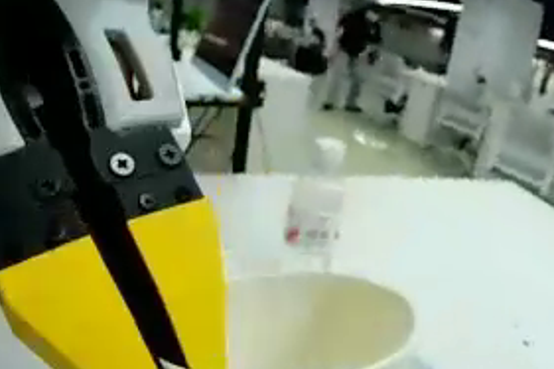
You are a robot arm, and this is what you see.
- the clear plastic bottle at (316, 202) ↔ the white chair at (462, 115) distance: 3.724 m
